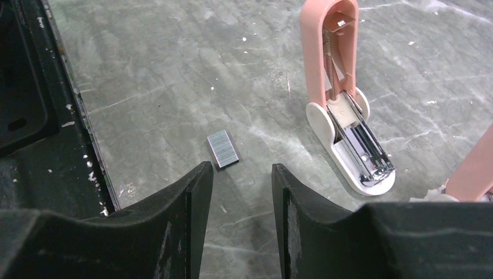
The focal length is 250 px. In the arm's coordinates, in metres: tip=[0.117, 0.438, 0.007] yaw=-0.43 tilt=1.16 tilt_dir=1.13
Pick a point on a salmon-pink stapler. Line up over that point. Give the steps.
Salmon-pink stapler: at (338, 108)
Going straight down, the gripper lands at: (241, 171)
Error right in the picture ≈ 0.056 m
Error up in the picture ≈ 0.032 m
Picture right, in the arm's axes = (cos(yaw), sin(yaw)) = (cos(-0.43), sin(-0.43)) = (0.909, -0.417)
Picture up, in the arm's axes = (-sin(yaw), cos(yaw)) = (0.417, 0.909)
Move = error right × picture right + error up × picture up = 0.056 × (0.909, -0.417) + 0.032 × (0.417, 0.909) = (0.064, 0.006) m
Goal = tip + move = (0.117, 0.438) + (0.064, 0.006) = (0.181, 0.444) m
Distance to move = √(0.064² + 0.006²) = 0.064 m
Lined up before moving (within 0.02 m)? 0.064 ≥ 0.02, so no
